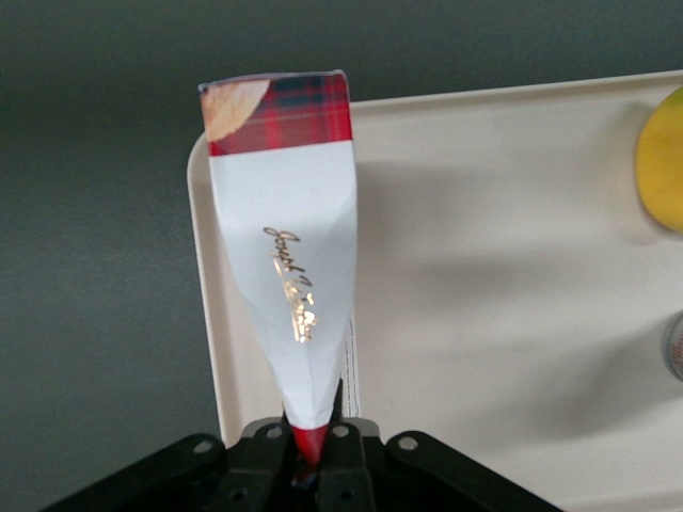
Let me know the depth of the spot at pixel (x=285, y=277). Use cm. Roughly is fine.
11 cm
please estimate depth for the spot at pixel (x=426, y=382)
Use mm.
255 mm
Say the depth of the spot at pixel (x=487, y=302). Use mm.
254 mm
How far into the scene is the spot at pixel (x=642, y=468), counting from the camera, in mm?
262 mm
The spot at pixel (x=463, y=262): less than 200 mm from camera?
No
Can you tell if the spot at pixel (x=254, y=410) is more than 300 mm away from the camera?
No
